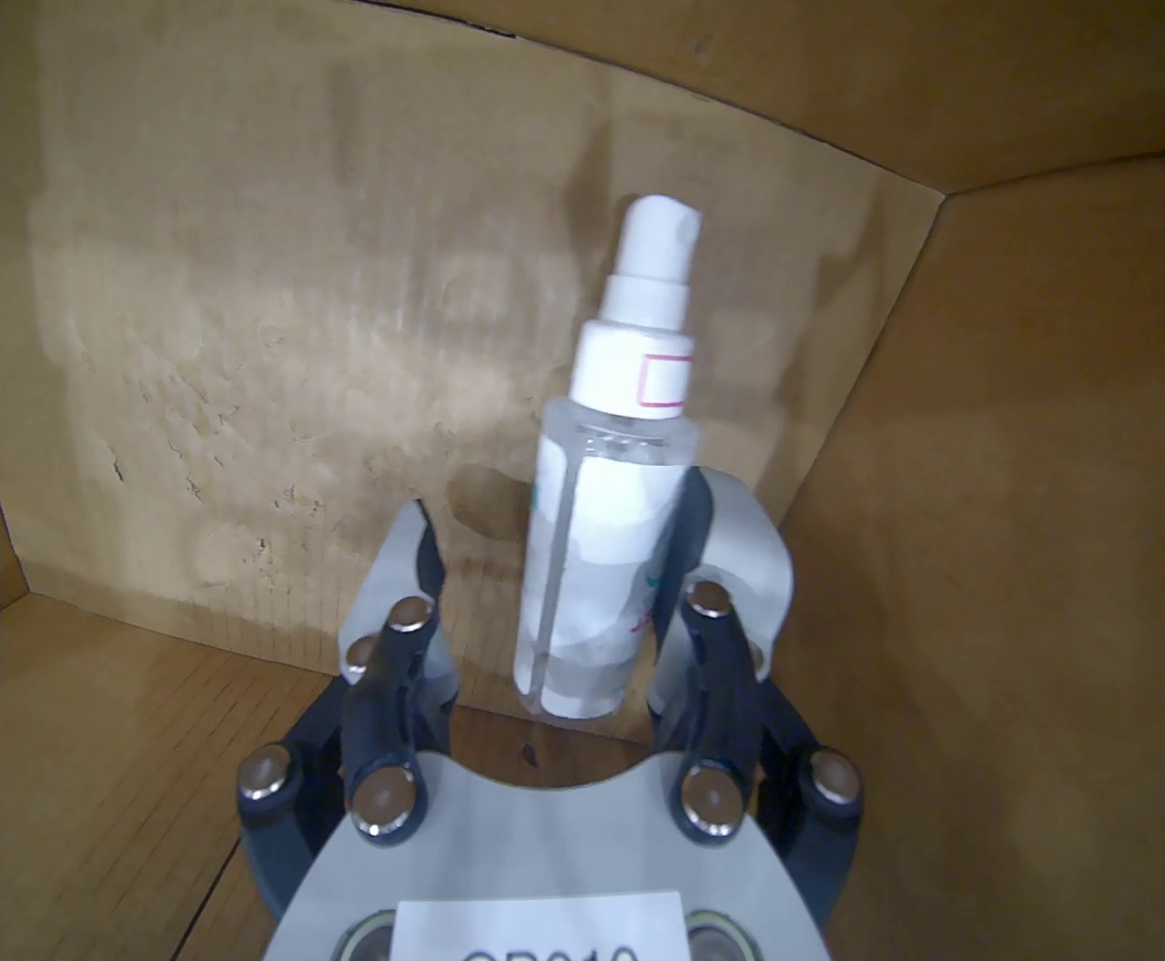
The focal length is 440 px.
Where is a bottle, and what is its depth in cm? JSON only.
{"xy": [616, 449], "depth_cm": 9.1}
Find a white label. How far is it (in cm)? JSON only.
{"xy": [612, 925], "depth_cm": 4.6}
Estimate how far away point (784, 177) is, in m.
0.102
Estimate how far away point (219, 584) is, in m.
0.162
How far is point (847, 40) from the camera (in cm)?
6.4
